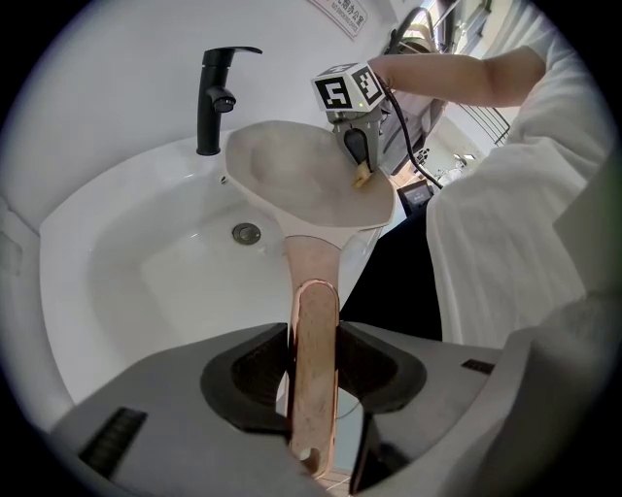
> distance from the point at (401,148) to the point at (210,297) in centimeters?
The distance of the point at (401,148) from the point at (210,297) is about 97.4 cm.
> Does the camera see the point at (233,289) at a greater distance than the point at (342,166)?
No
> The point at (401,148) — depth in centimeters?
Along the camera's viewing axis, the point at (401,148) is 60.3 cm out.
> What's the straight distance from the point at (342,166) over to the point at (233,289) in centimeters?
The distance of the point at (342,166) from the point at (233,289) is about 32.6 cm.
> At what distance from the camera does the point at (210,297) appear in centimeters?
The point at (210,297) lies at roughly 21.4 cm from the camera.
